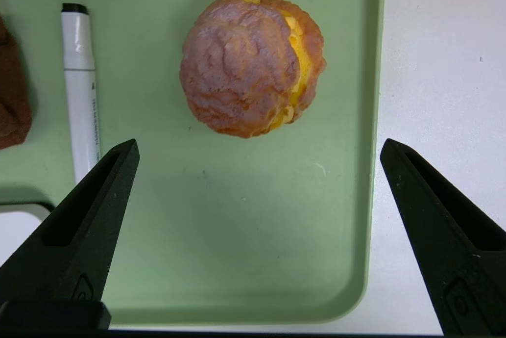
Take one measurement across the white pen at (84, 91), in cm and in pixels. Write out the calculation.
Real size ≈ 1.7 cm
Endpoints: (66, 93), (95, 91)
Size in pixels = √((95 − 66)² + (93 − 91)²) = 29 px
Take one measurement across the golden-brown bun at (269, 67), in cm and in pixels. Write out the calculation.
Real size ≈ 7.3 cm
Endpoints: (180, 67), (324, 67)
Size in pixels = 324 − 180 = 144 px
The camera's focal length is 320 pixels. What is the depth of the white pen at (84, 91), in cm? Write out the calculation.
Depth = focal length × real size / size in pixels = 320 × 1.7 / 29 = 18.8 cm
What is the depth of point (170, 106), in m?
0.203
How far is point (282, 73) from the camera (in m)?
0.143
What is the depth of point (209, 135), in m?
0.207
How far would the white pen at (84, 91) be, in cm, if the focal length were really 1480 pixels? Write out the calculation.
Depth = focal length × real size / size in pixels = 1480 × 1.7 / 29 = 86.8 cm
